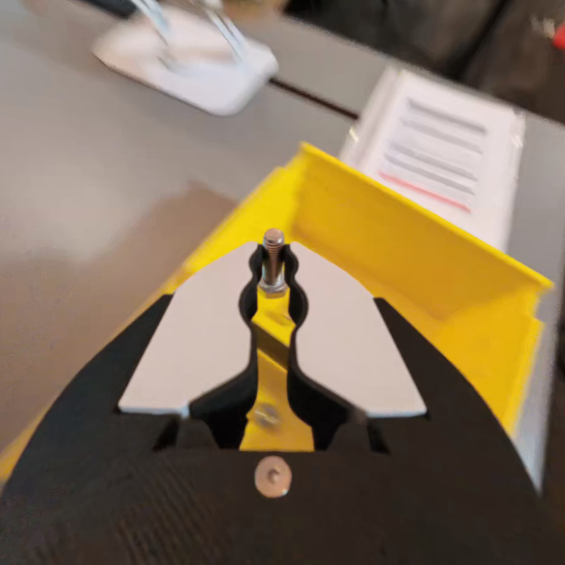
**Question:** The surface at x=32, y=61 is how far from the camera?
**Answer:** Somewhere near 0.399 m.

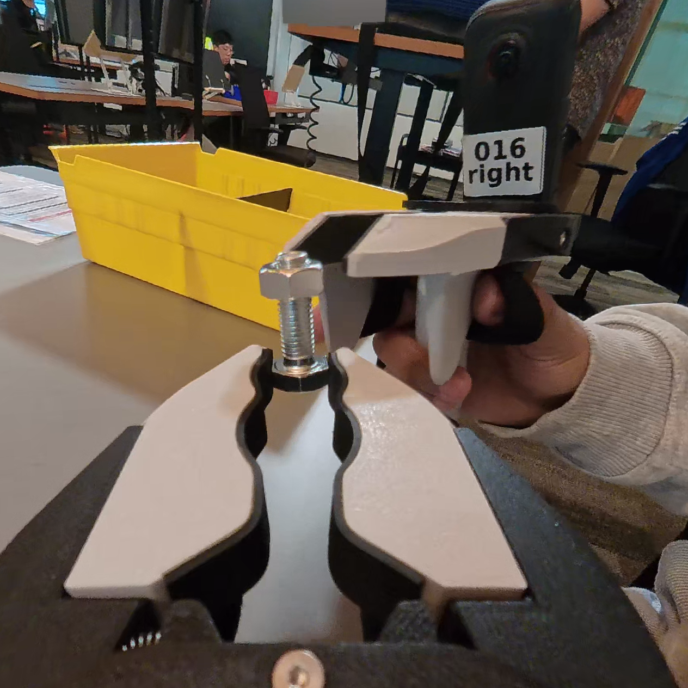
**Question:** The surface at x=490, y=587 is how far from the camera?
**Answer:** Somewhere near 0.063 m.

